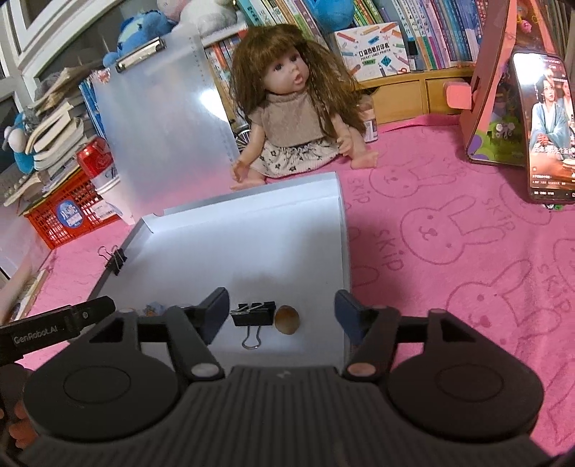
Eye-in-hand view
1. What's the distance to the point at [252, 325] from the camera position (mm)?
209 millimetres
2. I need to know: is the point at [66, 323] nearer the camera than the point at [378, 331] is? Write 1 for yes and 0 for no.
0
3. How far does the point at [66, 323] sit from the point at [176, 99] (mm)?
385 millimetres
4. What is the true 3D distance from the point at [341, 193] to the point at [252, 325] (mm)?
160 millimetres
